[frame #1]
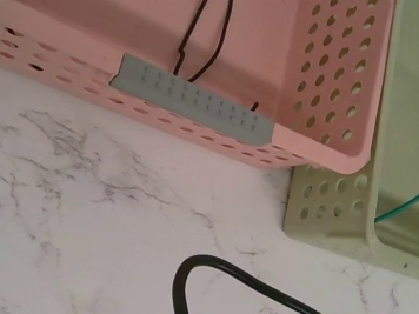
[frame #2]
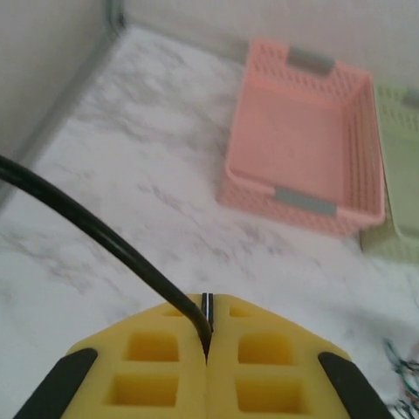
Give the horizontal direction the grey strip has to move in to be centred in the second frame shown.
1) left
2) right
1)
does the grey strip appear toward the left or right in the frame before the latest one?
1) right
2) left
2)
